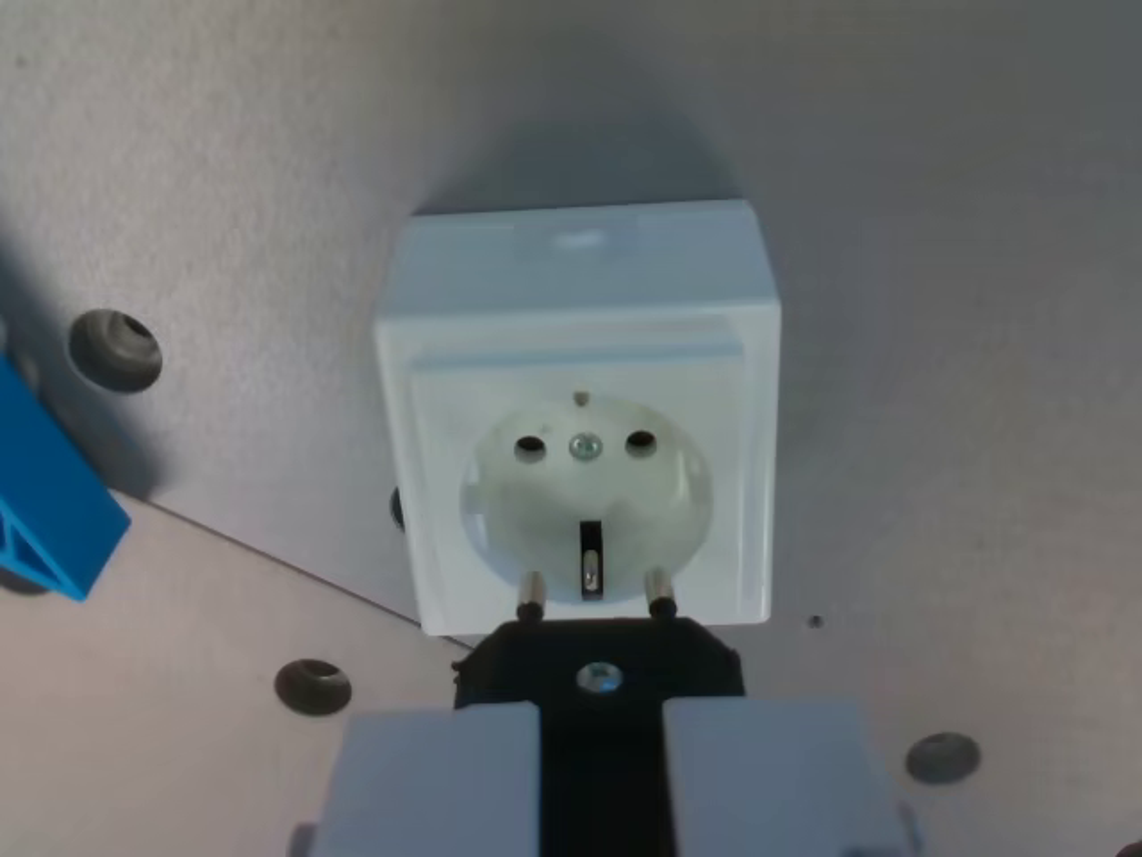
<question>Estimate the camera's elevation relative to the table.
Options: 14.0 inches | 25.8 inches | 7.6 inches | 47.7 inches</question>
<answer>7.6 inches</answer>
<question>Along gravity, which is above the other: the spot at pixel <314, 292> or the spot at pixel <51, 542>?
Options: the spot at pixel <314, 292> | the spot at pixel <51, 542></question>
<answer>the spot at pixel <51, 542></answer>
